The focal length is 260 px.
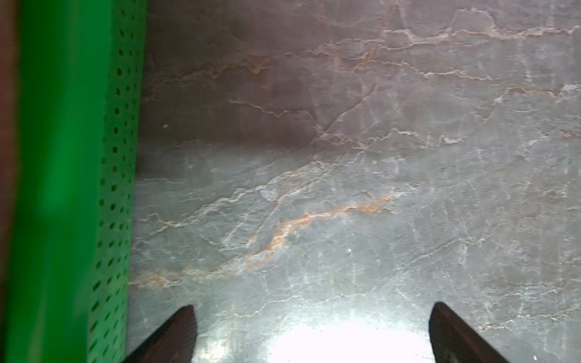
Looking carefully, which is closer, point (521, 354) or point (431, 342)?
point (431, 342)

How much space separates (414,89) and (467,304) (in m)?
0.14

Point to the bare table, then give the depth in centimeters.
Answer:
[345,144], 16.0 centimeters

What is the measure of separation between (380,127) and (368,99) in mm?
18

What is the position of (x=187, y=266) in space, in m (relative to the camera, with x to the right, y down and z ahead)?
(-0.061, 0.048, 0.163)

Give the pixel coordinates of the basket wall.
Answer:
(68, 144)

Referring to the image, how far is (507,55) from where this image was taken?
158 millimetres

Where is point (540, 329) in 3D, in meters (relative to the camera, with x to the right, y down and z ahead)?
(0.185, 0.103, 0.177)

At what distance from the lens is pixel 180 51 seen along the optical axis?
0.497 feet

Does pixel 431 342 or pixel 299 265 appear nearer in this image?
pixel 431 342

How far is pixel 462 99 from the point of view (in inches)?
6.28

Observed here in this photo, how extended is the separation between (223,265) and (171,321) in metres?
0.08

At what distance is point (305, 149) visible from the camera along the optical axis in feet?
0.52

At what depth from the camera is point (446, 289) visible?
0.17 metres

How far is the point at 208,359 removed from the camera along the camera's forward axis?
6.64 inches

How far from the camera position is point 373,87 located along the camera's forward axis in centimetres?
15.7

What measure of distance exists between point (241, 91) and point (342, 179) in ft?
0.26

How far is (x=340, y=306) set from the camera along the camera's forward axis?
0.555 ft
